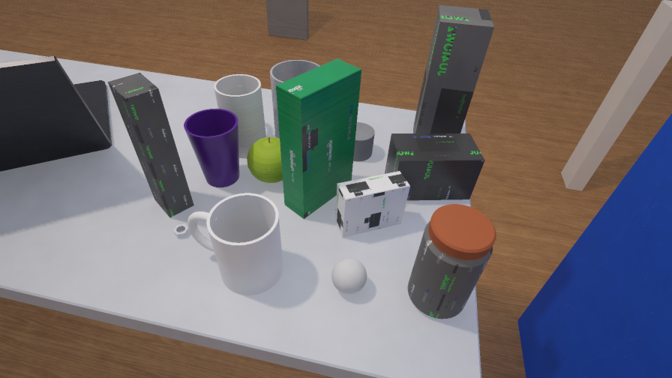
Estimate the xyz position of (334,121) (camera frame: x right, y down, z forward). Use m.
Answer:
(-0.001, -0.081, 0.454)

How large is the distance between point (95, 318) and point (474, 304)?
0.42 meters

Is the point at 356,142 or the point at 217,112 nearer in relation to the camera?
the point at 217,112

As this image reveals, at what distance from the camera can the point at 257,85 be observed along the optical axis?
57.1 cm

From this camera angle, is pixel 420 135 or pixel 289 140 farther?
pixel 420 135

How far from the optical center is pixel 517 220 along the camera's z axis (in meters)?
1.43

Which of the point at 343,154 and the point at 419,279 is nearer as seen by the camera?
the point at 419,279

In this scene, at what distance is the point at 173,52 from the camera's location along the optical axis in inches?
92.59

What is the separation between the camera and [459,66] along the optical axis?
21.16 inches

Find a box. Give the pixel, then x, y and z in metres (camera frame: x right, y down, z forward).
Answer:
(152, 141), at (-0.207, -0.054, 0.429)

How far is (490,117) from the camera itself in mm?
1955

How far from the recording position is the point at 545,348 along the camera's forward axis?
932 mm

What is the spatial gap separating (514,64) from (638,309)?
2152mm

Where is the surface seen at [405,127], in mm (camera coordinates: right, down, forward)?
(125, -110, 685)

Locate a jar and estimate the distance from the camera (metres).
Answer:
[450,259], 0.347 metres

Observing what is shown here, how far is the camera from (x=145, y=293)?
423 mm

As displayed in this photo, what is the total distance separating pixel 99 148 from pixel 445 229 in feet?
1.78

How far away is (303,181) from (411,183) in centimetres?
15.5

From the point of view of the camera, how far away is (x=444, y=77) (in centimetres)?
55.2
